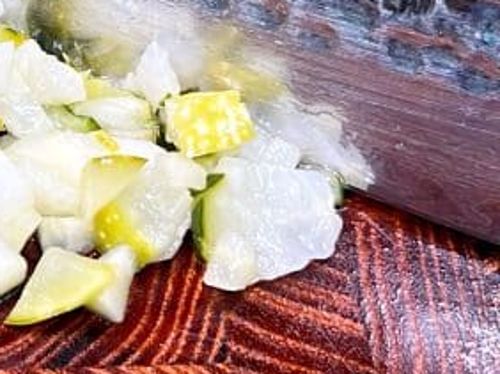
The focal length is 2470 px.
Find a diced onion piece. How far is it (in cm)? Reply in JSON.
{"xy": [265, 222], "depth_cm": 38.0}
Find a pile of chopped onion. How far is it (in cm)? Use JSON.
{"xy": [7, 117], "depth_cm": 39.2}
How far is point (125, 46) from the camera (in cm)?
40.6
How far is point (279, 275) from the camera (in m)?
0.378
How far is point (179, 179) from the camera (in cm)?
38.3
